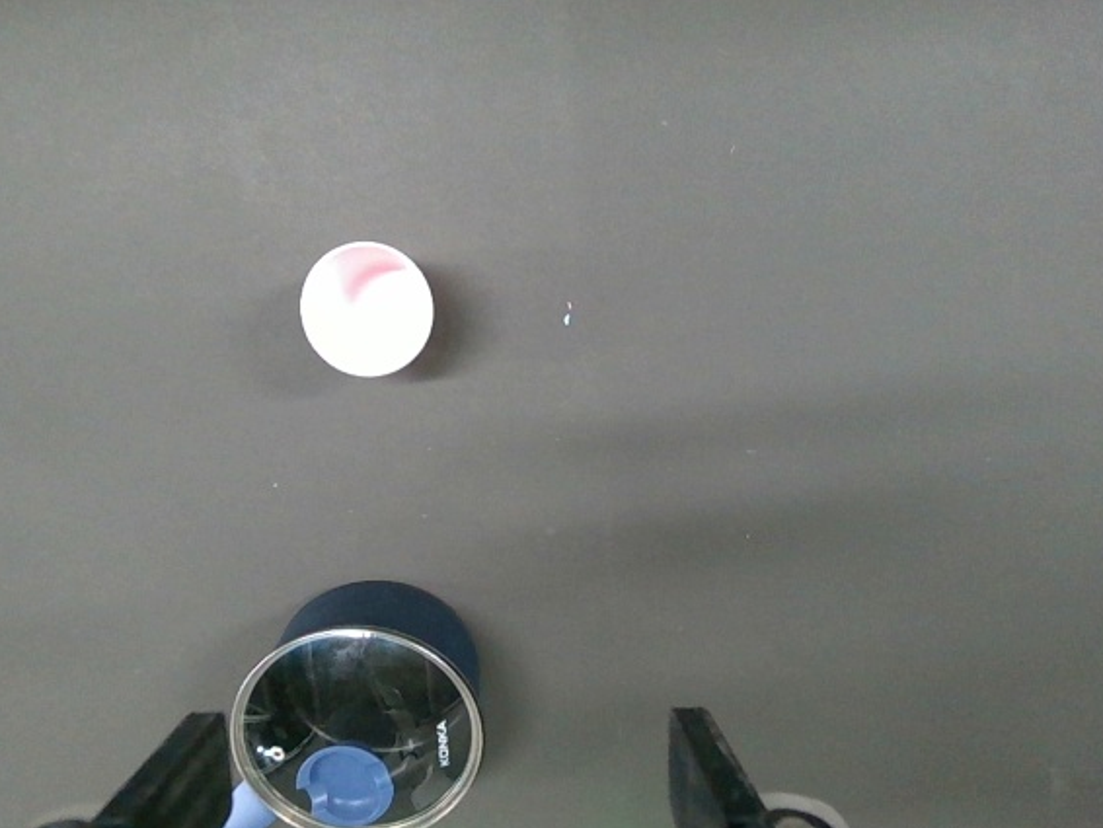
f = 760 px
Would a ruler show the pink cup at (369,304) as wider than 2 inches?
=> Yes.
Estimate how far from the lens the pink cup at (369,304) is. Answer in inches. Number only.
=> 18.0
